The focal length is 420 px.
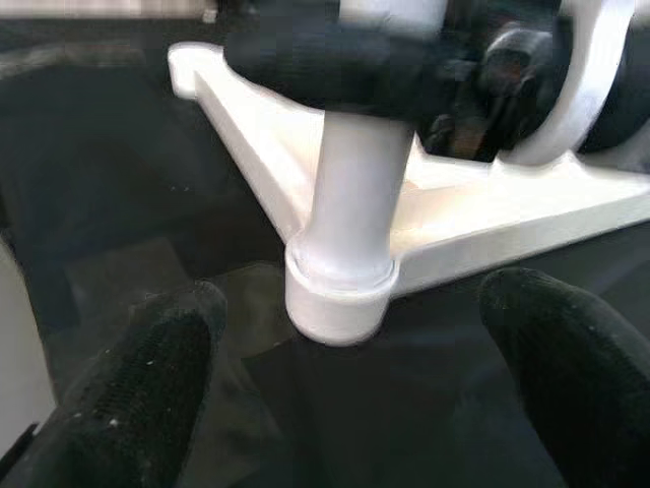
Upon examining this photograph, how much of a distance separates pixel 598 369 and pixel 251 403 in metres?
0.14

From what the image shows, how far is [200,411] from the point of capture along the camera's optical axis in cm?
8.5

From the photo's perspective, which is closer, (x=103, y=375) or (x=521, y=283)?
(x=103, y=375)

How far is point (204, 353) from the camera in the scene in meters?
0.09

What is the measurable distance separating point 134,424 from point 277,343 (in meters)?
0.13

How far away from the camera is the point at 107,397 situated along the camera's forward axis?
0.197ft

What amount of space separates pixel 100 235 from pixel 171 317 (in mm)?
170

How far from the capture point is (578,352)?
0.224 feet

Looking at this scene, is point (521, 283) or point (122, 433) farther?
point (521, 283)

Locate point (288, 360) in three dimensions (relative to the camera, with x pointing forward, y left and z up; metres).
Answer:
(0.187, 0.018, -0.052)

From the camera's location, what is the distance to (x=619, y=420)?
62mm

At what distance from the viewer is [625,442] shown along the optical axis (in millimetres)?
62

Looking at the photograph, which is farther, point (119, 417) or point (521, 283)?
point (521, 283)

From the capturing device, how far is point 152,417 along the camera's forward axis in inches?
2.50

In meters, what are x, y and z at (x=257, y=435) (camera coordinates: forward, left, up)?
(0.163, 0.028, -0.075)

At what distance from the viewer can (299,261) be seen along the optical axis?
0.18 m

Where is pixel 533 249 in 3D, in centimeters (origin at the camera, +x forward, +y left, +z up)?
(25.2, -12.4, -0.3)

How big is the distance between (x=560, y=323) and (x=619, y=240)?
0.908ft

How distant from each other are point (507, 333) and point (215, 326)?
2.53 inches

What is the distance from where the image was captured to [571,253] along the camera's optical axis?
0.864 ft

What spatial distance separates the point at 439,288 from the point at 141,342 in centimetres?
17.6
